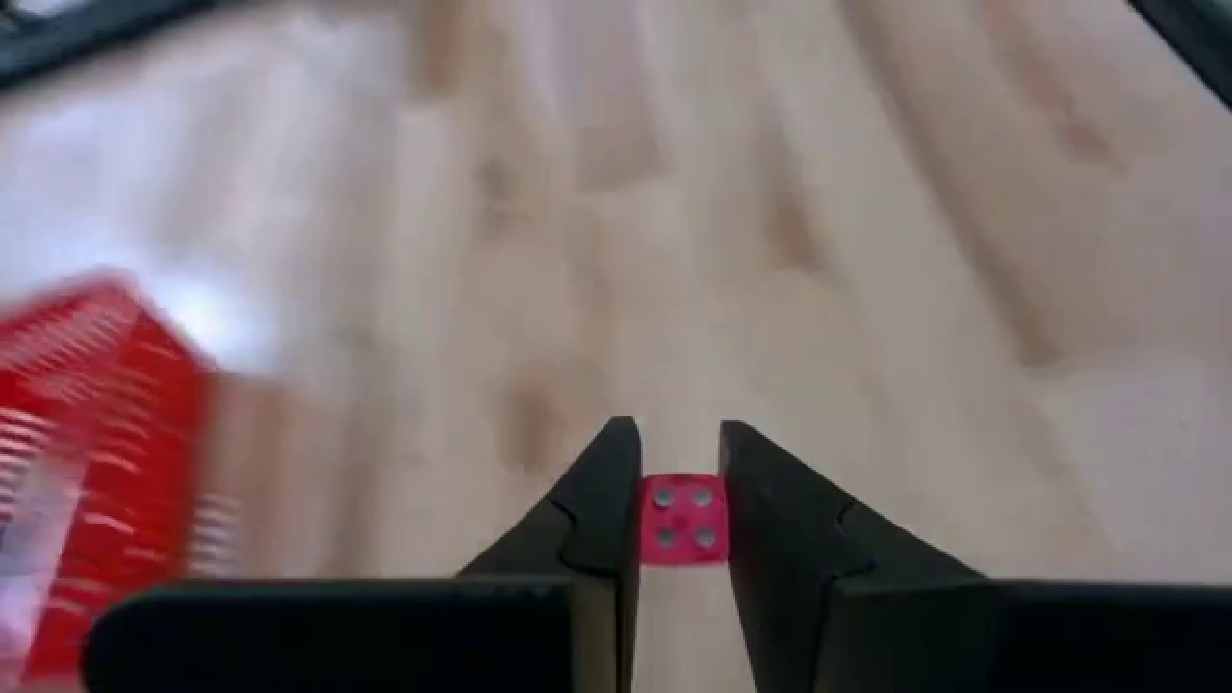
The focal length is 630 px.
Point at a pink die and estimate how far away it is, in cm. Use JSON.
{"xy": [678, 520], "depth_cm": 9.4}
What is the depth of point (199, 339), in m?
0.300
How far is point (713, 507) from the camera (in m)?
0.096
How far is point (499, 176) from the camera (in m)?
0.296
